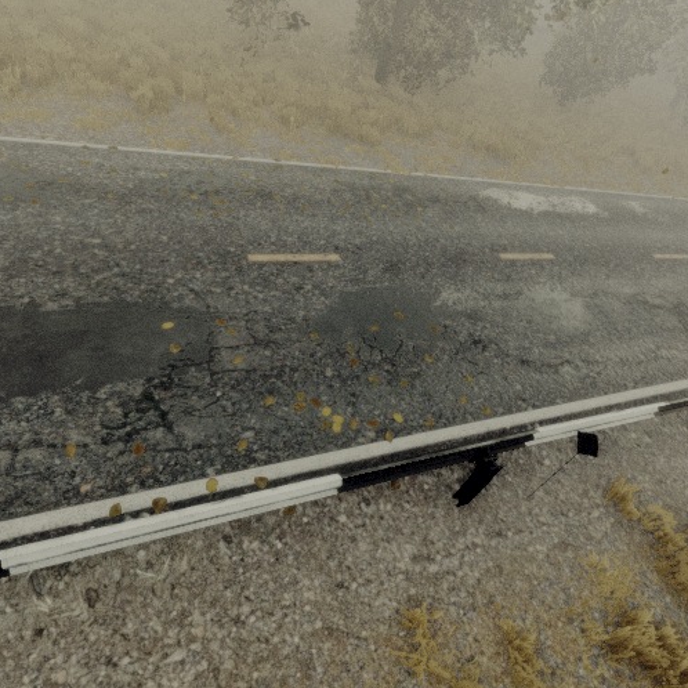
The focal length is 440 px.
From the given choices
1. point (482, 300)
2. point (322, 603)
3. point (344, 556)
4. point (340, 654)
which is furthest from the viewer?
point (482, 300)

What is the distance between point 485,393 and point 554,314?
286 cm

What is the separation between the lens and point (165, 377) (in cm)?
521

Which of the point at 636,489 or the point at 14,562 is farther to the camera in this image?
the point at 636,489

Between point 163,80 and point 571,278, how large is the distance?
983cm

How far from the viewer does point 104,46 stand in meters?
11.8

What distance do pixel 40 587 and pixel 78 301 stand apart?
334 cm

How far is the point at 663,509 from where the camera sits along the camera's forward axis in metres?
5.67

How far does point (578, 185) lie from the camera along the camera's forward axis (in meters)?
13.8

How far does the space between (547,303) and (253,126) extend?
26.9 feet

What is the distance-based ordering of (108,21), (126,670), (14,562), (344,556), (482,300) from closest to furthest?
(14,562), (126,670), (344,556), (482,300), (108,21)

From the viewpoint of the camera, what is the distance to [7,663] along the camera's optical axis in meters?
3.30

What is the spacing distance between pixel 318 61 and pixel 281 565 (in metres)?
15.9

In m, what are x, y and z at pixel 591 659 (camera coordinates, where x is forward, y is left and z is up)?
(4.10, -2.52, -3.21)

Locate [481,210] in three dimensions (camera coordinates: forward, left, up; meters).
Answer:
(10.51, -3.25, 3.08)

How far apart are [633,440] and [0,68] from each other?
14181mm

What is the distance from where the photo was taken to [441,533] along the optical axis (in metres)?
4.76

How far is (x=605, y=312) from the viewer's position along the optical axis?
27.9 ft

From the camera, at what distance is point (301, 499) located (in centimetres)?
402

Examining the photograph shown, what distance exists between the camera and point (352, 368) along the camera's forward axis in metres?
5.99

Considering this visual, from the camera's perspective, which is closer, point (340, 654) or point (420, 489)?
point (340, 654)

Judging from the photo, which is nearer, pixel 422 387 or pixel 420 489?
pixel 420 489

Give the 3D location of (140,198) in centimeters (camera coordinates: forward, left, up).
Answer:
(766, 330, 234)
